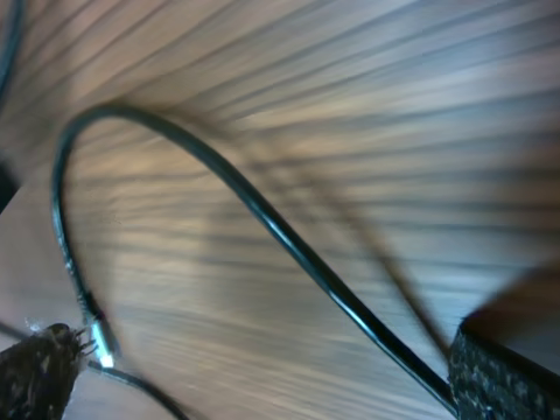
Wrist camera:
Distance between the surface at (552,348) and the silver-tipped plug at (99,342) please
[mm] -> 213mm
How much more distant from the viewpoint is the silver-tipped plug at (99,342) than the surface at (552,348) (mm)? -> 127mm
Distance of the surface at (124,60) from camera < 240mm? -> yes
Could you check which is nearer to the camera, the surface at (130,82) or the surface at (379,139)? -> the surface at (379,139)
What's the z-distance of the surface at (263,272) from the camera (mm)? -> 124mm
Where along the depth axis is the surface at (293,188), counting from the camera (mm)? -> 105mm
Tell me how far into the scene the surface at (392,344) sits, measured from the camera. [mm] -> 107mm
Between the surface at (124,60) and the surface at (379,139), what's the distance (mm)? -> 84mm
